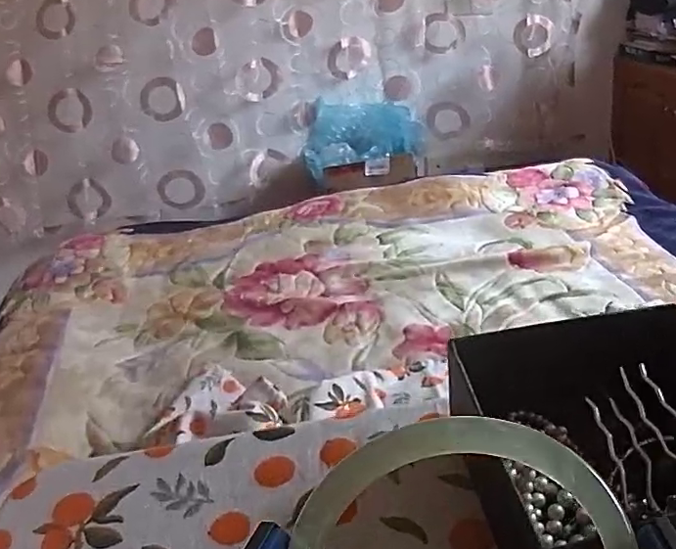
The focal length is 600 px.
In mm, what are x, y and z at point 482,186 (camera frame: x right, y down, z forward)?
(332, -212, 1381)

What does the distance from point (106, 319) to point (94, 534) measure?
2.838 ft

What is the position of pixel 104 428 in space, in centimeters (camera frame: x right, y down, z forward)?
(-33.7, 19.9, 78.7)

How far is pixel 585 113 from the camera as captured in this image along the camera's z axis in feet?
6.865

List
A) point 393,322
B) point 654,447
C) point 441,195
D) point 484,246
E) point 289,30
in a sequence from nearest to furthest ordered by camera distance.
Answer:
point 654,447 → point 393,322 → point 484,246 → point 441,195 → point 289,30

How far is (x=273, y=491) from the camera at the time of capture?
11.26 inches

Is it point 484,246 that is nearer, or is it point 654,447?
point 654,447

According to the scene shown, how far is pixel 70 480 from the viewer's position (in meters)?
0.313

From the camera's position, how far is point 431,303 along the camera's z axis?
0.979 m

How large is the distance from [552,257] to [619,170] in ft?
1.699

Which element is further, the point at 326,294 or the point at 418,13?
the point at 418,13

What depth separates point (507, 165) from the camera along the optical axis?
2101 mm

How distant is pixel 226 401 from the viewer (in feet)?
2.597

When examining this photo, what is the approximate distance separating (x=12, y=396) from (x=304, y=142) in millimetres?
1442

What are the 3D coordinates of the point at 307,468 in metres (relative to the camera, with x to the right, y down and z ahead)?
(-0.017, 0.097, 0.297)

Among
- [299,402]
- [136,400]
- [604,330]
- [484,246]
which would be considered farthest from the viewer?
[484,246]

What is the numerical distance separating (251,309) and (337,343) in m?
0.207

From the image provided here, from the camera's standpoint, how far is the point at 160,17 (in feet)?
5.828

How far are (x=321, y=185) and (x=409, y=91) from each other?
47.8 centimetres

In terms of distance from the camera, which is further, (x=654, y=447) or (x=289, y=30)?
(x=289, y=30)

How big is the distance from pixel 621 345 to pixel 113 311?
1006 millimetres

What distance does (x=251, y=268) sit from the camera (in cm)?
119.5

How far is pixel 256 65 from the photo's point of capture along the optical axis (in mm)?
1914
